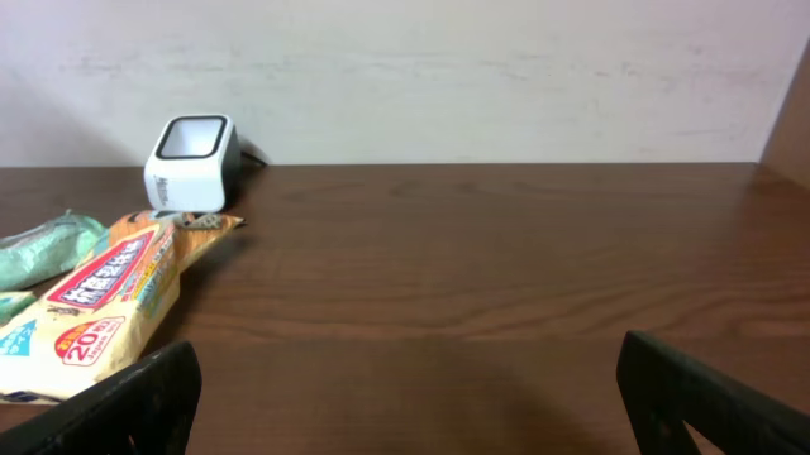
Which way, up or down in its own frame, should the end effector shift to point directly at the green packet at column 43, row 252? down
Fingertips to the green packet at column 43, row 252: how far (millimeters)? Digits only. 427
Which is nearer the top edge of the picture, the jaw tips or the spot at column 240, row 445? the jaw tips
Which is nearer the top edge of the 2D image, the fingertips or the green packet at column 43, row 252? the green packet at column 43, row 252
